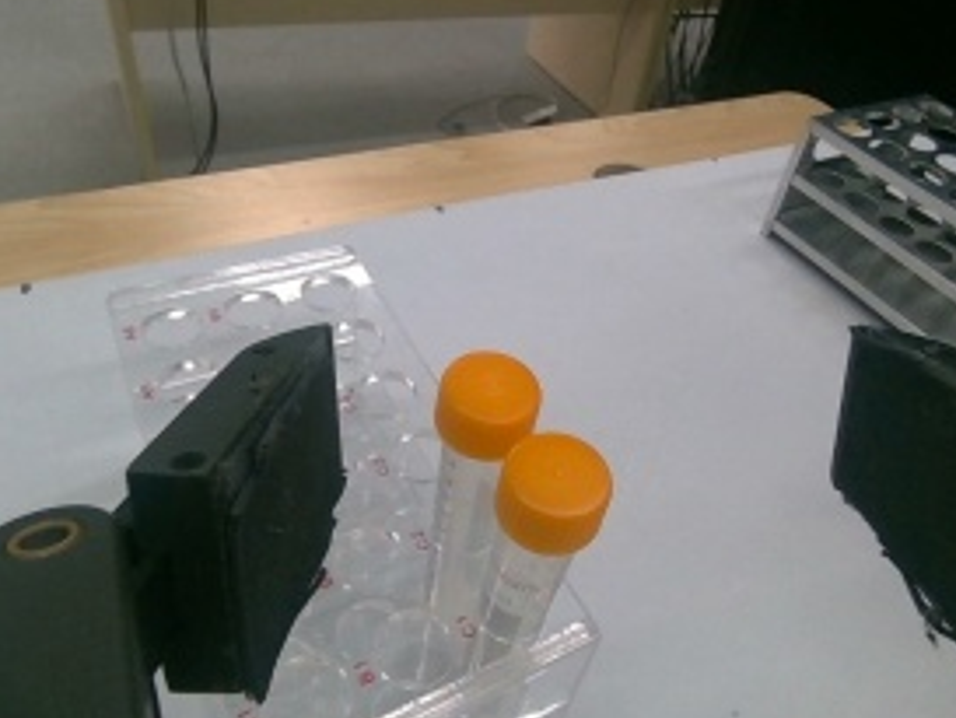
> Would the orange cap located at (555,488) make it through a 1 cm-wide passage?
No.
